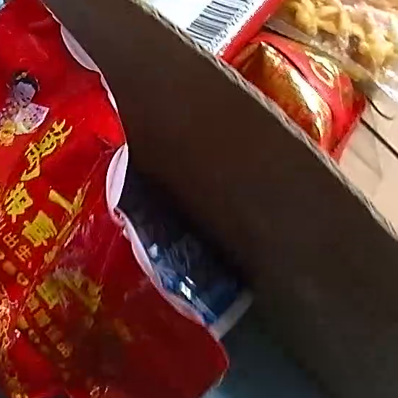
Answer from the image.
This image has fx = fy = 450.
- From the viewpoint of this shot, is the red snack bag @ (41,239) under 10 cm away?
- yes
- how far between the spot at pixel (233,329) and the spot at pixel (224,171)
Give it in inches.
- Around 2.6 in.
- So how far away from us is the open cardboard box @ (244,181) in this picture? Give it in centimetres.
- About 8.2 cm.
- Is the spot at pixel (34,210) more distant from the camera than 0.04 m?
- yes
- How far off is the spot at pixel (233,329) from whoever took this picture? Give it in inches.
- About 5.3 in from the camera.
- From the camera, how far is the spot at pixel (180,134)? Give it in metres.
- Roughly 0.088 m.
